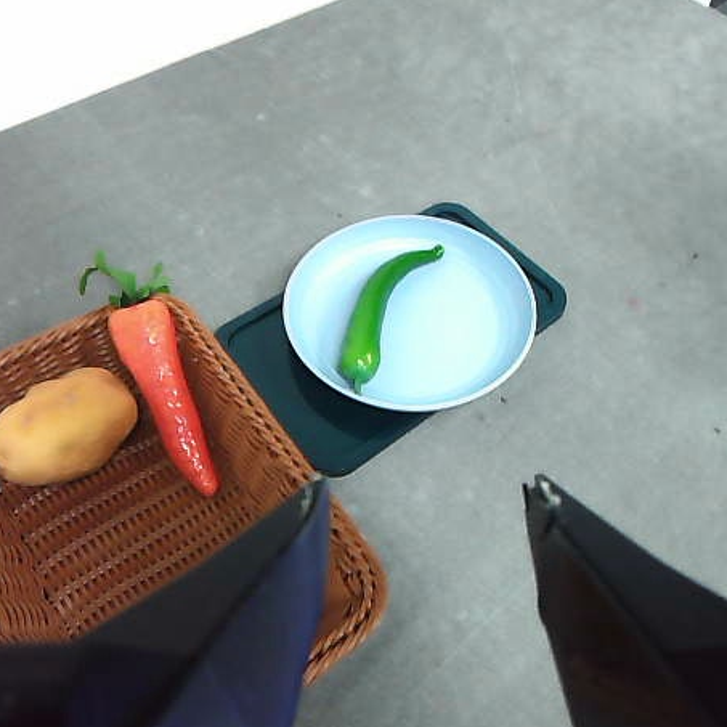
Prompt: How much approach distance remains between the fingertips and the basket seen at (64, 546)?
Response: 28 centimeters

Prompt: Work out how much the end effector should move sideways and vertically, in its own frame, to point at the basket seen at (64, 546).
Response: left 23 centimeters, down 20 centimeters

